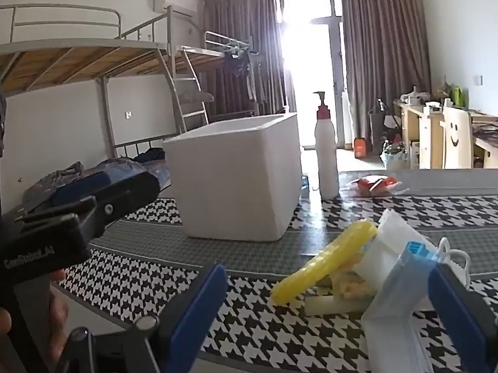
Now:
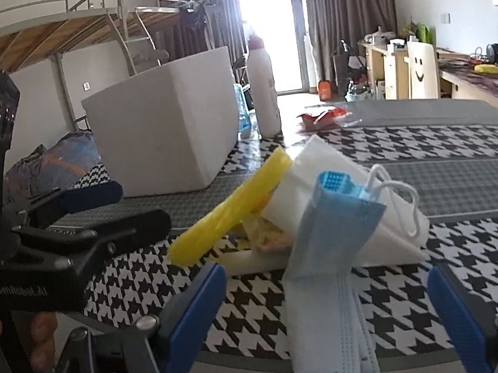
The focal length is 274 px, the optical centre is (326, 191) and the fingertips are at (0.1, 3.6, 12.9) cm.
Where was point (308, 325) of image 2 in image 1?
[385, 349]
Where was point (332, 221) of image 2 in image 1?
[413, 277]
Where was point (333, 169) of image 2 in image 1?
[413, 239]
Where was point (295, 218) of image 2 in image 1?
[381, 273]
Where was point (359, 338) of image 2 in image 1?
[421, 359]
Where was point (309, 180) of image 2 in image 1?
[391, 246]
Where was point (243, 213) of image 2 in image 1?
[334, 268]
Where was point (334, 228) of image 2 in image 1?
[413, 282]
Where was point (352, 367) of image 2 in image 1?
out of view
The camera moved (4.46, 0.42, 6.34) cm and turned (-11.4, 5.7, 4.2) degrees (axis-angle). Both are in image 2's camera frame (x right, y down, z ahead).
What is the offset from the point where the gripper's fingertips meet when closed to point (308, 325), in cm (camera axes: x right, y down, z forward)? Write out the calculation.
Match in image 1: (385, 349)
Lens distortion: too large to triangulate
Depth by eye: about 14.6 cm
Right of the camera: about -1.1 cm
Down from the camera: about 7.8 cm
From the fingertips = (right, down, depth) - fingertips = (-1.1, 7.8, 14.6) - (0.1, 3.6, 12.9) = (-1.2, 4.2, 1.7) cm
Between the fingers? no
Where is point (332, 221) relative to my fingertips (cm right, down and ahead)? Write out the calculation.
Match in image 1: (413, 277)
Lens distortion: too large to triangulate
Depth by eye: about 14.4 cm
Right of the camera = (x - centre x) * depth / focal length = (332 - 326) * 14.4 / 274 = 0.3 cm
Down from the camera = (y - centre y) * depth / focal length = (221 - 191) * 14.4 / 274 = 1.6 cm
From the fingertips = (right, down, depth) - fingertips = (0.3, 1.6, 14.4) - (0.1, 3.6, 12.9) = (0.2, -2.0, 1.5) cm
Between the fingers? no
